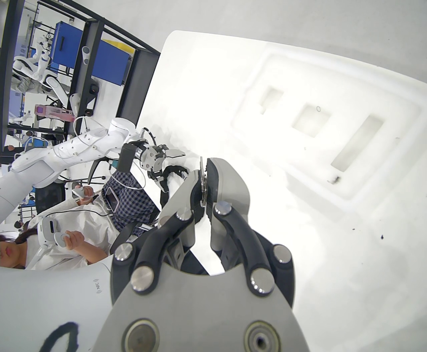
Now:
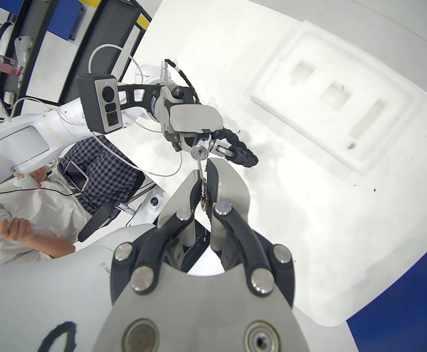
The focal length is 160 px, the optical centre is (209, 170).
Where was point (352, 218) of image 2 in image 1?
[351, 272]
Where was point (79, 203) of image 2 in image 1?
[111, 222]
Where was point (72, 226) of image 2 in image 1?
[107, 241]
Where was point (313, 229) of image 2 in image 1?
[302, 279]
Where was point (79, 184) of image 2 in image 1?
[113, 206]
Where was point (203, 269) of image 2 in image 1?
hidden
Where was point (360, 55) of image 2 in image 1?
[337, 66]
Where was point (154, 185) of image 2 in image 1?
hidden
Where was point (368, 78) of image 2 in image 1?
[351, 92]
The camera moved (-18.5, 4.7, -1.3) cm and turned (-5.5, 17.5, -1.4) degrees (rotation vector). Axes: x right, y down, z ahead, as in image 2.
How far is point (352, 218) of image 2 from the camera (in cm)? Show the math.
Match in image 1: (351, 272)
Lens distortion: too large to triangulate
Depth: about 36.3 cm
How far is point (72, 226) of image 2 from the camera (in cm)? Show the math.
Match in image 1: (107, 241)
Lens distortion: too large to triangulate
Depth: about 67.0 cm
